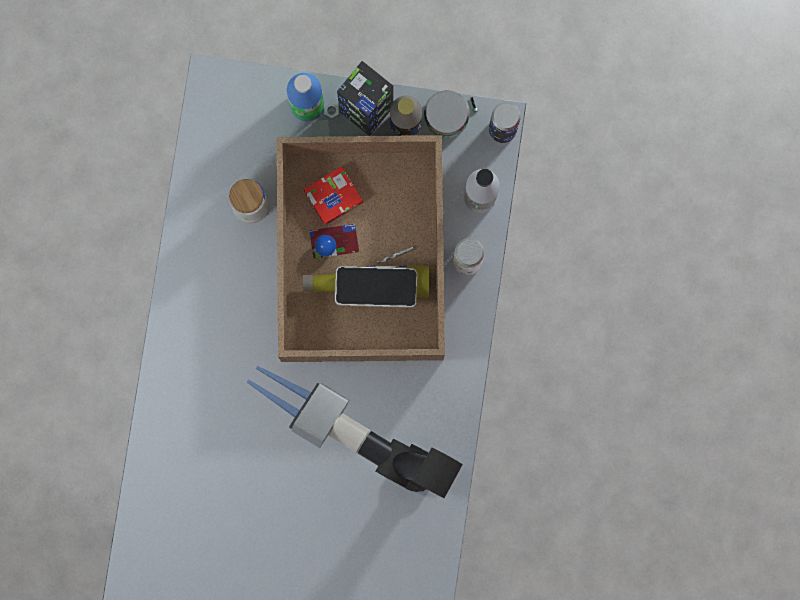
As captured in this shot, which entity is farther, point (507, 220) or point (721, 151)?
point (721, 151)

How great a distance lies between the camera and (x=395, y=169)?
167.49 inches

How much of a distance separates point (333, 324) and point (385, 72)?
3.680 ft

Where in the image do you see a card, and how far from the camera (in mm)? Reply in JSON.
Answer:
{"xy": [341, 239], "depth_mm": 4239}

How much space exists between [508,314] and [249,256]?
103.9 cm

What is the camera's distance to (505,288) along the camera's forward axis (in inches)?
202.21

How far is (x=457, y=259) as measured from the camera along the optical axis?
4107mm

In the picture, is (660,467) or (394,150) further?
(660,467)

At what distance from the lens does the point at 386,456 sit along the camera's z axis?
3.890 metres

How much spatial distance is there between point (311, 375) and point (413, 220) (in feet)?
1.132

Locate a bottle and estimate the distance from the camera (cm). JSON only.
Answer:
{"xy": [405, 116], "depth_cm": 412.2}

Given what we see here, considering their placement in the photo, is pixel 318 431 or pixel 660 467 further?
pixel 660 467

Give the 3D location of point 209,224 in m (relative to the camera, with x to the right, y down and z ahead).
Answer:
(-0.354, -0.140, 4.246)

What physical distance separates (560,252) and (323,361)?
1082mm

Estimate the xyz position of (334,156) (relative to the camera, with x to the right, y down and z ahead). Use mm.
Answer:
(-122, -268, 4257)

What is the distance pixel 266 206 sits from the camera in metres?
4.198

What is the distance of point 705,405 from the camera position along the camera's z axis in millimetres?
5108

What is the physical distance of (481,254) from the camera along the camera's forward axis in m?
4.105

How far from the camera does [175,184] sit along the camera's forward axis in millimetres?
4254
